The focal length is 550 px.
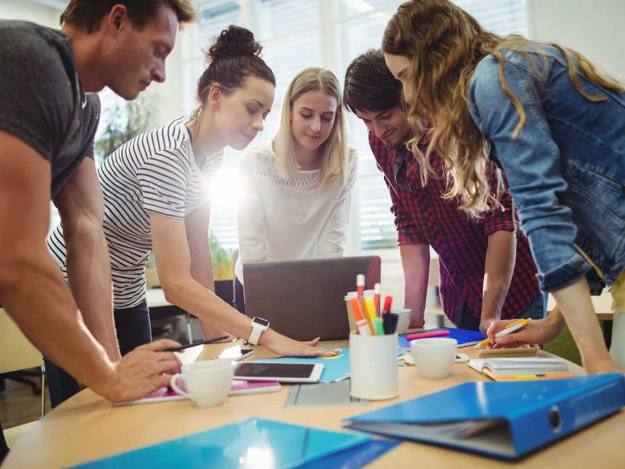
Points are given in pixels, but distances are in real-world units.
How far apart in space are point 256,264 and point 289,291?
114 mm

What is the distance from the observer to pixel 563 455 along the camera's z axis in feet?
2.15

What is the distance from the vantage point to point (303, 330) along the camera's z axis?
4.94 feet

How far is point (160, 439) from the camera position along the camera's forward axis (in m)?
0.80

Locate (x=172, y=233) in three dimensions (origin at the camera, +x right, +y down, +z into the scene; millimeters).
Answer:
(-377, -4, 1486)

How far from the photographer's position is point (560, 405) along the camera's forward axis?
0.67 metres

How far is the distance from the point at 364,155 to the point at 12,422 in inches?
137

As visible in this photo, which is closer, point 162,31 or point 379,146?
point 162,31

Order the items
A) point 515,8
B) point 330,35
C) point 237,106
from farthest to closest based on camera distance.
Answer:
point 330,35 → point 515,8 → point 237,106

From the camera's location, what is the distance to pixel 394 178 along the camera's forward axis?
6.57ft

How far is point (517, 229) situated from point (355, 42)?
3899mm

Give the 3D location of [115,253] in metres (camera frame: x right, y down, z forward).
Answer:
(-0.64, 0.06, 1.80)

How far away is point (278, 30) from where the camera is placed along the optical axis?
5691mm

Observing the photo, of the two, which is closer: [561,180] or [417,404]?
[417,404]

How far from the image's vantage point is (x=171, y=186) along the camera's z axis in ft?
5.04

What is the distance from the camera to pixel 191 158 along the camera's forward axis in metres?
1.65

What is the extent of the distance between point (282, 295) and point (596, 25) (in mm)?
3739

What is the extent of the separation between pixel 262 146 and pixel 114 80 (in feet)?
3.49

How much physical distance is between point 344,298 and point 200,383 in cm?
62

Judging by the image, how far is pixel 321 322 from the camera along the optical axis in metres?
1.50

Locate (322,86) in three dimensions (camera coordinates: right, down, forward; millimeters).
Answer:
(38, -559, 2086)

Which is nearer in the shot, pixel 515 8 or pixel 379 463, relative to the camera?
pixel 379 463

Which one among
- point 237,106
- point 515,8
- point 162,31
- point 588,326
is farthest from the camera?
point 515,8
